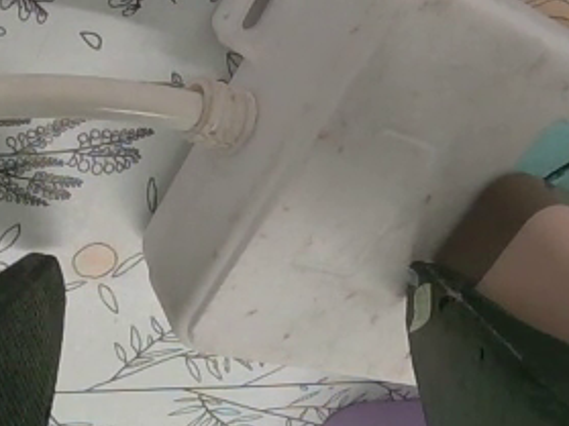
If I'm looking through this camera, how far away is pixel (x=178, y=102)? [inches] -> 5.2 in
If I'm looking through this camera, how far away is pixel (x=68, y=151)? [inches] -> 5.6 in
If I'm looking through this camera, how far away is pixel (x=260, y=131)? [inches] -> 5.2 in
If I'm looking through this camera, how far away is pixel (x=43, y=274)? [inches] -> 5.2 in
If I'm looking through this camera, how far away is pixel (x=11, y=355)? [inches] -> 4.5 in
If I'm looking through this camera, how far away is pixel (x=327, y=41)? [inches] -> 4.8 in
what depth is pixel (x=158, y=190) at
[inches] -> 6.2 in
